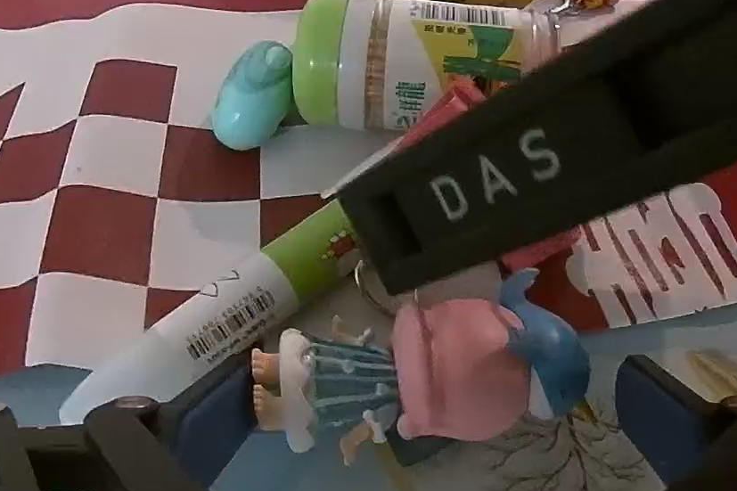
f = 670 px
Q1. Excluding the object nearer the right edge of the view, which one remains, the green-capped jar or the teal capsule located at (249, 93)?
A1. the teal capsule

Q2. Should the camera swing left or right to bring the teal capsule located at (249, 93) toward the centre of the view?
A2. left

